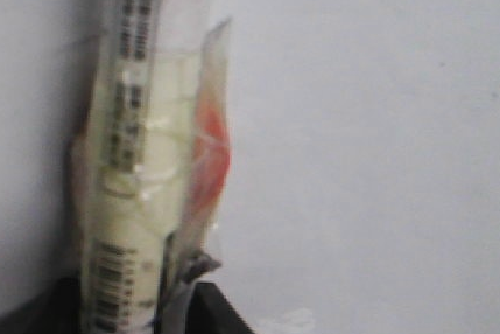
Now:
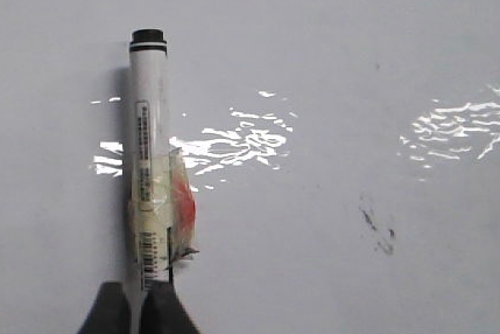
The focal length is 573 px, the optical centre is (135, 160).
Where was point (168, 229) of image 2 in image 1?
[168, 239]
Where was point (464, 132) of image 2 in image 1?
out of view
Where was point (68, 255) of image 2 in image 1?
out of view
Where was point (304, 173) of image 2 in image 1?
[487, 54]
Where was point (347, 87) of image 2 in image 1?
out of view
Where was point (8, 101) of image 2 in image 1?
out of view
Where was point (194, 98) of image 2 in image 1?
out of view
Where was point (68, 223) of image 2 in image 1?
out of view
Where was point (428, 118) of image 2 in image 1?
out of view
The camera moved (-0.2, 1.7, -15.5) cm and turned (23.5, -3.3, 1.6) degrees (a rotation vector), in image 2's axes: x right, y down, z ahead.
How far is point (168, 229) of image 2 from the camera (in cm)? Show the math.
In image 1: (168, 239)
Lens distortion: small
Without the rotation = (168, 239) rotated by (-23.5, 3.3, -1.6) degrees = (216, 509)
Parallax in y = 509 - 229 = 280 px
Pixels from centre = 509 - 160 = 349 px
Depth = (focal length · move down - pixels from centre · move ahead) / parallax = (573 · 1.7 - 349 · (-15.5)) / 280 = (974.1 - (-5409.5)) / 280 = 6383.6 / 280 = 22.8 cm
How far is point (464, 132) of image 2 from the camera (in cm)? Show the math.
In image 1: out of view, so can't triangulate
Estimated depth ≈ 27.5 cm
